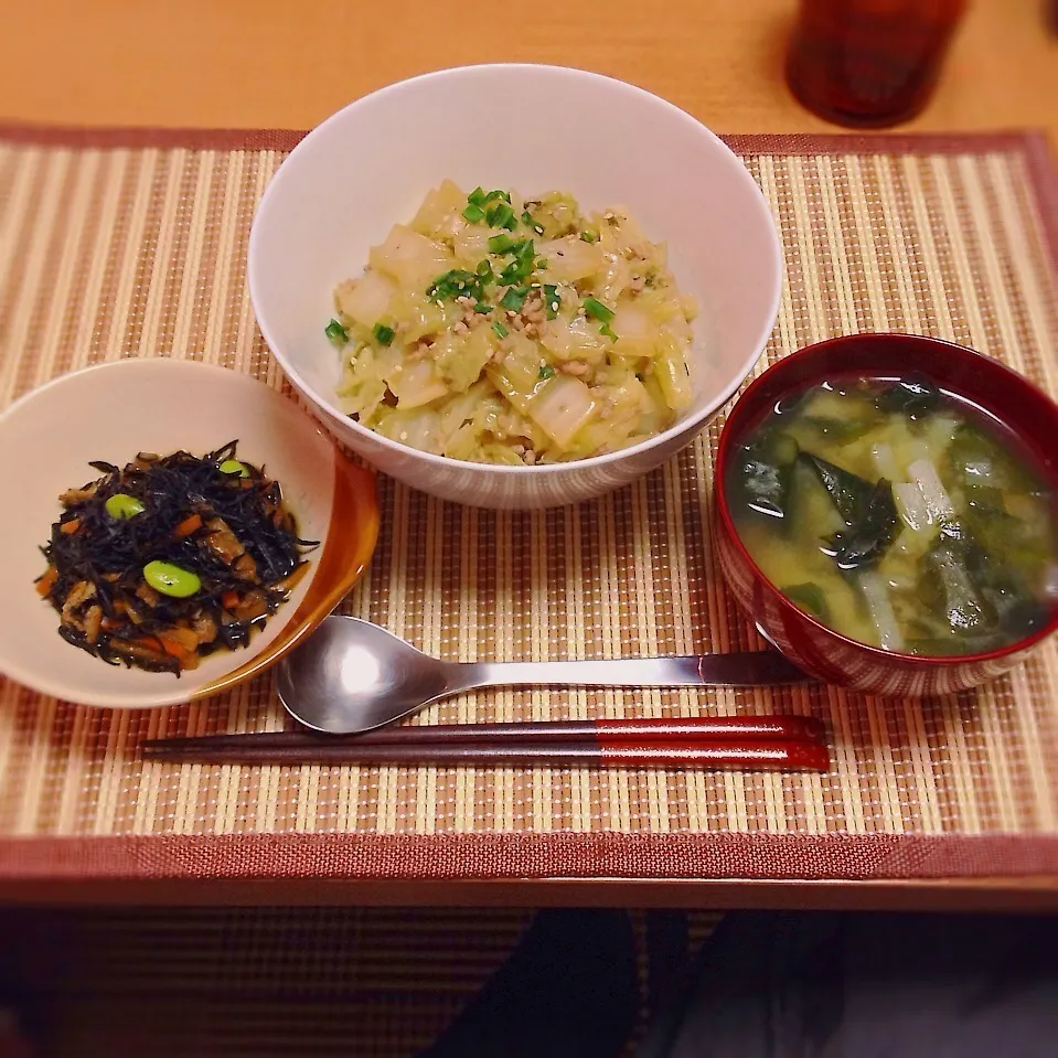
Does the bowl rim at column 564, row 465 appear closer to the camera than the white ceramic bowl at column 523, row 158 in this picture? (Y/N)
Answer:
Y
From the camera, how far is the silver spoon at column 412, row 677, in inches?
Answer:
The camera is 17.1 inches from the silver spoon at column 412, row 677.
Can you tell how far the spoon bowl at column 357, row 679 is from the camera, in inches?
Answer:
It's about 17.0 inches away.
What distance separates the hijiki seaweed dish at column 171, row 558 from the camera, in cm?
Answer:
Around 43.6 centimetres.
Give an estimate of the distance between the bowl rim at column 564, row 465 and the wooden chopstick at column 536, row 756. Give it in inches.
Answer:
My estimate is 3.9 inches.
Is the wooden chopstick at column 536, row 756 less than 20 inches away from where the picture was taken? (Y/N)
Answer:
Y
